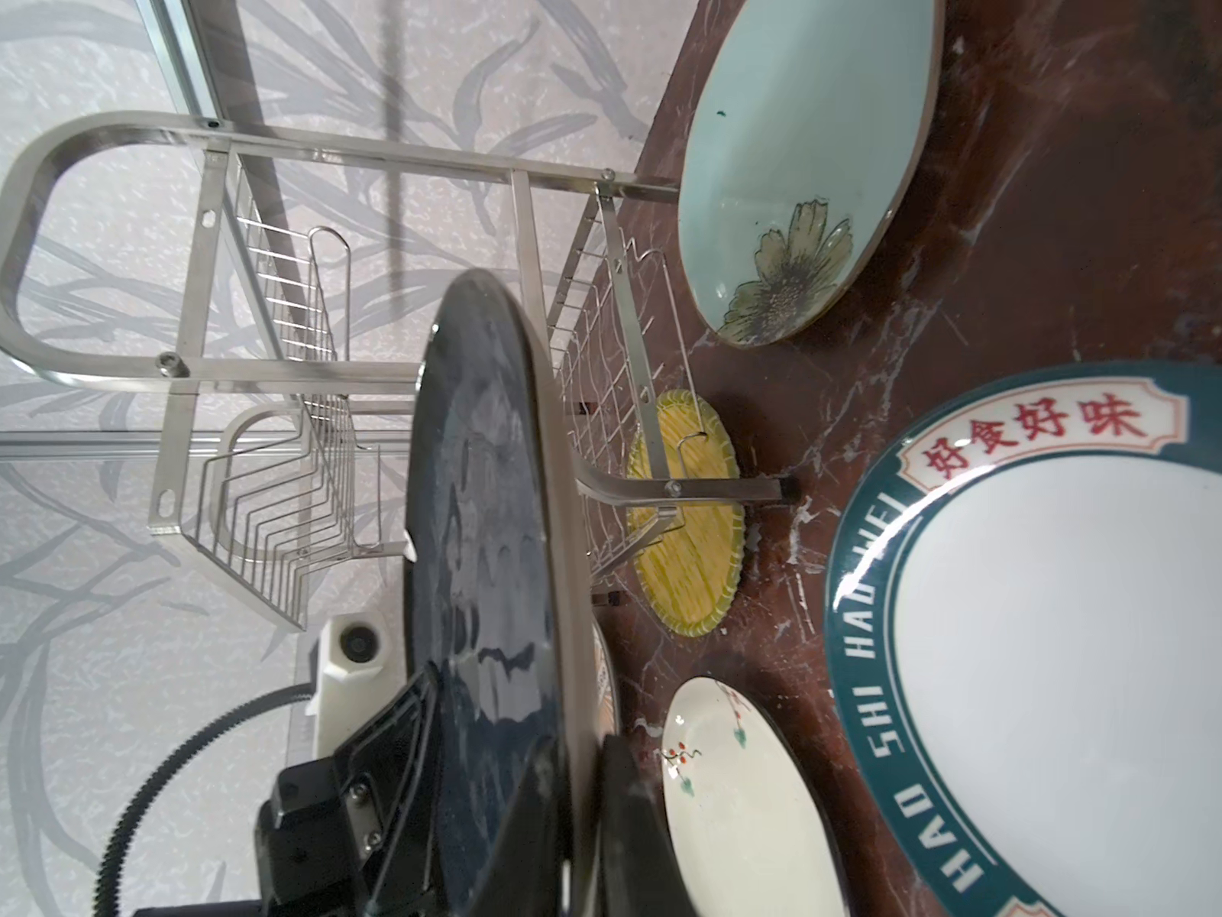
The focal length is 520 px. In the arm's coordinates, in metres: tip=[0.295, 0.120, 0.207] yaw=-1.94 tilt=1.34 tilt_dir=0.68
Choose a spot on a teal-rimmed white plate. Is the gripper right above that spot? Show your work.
Teal-rimmed white plate: pixel (1077, 575)
Spot straight below the gripper: (1216, 660)
Error right in the picture ≈ -0.030 m
Error up in the picture ≈ 0.019 m
Picture right, in the arm's axes = (cos(yaw), sin(yaw)) = (cos(-1.94), sin(-1.94)) = (-0.361, -0.933)
Picture up, in the arm's axes = (-sin(yaw), cos(yaw)) = (0.933, -0.361)
Move = error right * picture right + error up * picture up = -0.030 * (-0.361, -0.933) + 0.019 * (0.933, -0.361) = (0.029, 0.021) m
Target = tip + move = (0.295, 0.120) + (0.029, 0.021) = (0.324, 0.141) m
Length of the move = sqrt(0.029^2 + 0.021^2) = 0.036 m
Lined up (within 0.02 m)? 0.036 >= 0.02, so no
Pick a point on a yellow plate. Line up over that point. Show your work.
Yellow plate: pixel (690, 568)
Spot straight below the gripper: (1216, 660)
Error right in the picture ≈ -0.278 m
Error up in the picture ≈ -0.015 m (measured in the arm's xy plane; from this camera angle, the point appears above the landing spot)
Picture right, in the arm's axes = (cos(yaw), sin(yaw)) = (cos(-1.94), sin(-1.94)) = (-0.361, -0.933)
Picture up, in the arm's axes = (-sin(yaw), cos(yaw)) = (0.933, -0.361)
Move = error right * picture right + error up * picture up = -0.278 * (-0.361, -0.933) + (-0.015) * (0.933, -0.361) = (0.086, 0.265) m
Target = tip + move = (0.295, 0.120) + (0.086, 0.265) = (0.381, 0.385) m
Length of the move = sqrt(0.086^2 + 0.265^2) = 0.279 m
Lined up already (within 0.02 m)? 0.279 >= 0.02, so no
